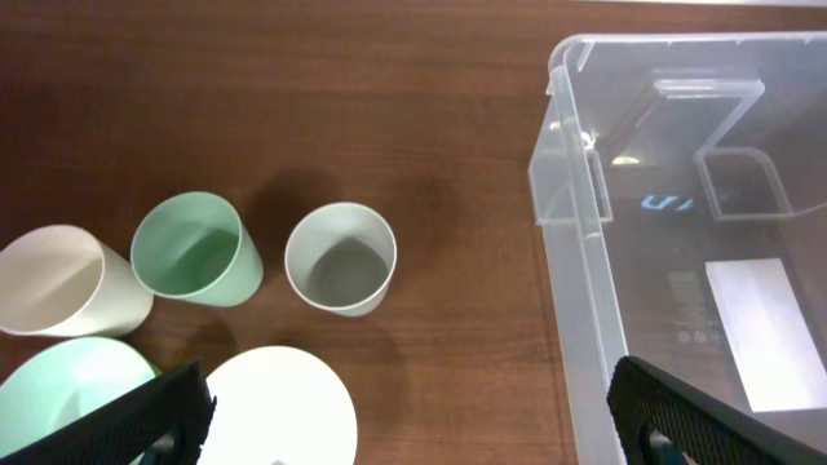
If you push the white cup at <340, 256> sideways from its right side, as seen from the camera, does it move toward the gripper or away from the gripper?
Away from the gripper
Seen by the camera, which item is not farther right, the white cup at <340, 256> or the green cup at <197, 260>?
The green cup
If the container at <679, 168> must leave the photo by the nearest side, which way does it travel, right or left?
Right
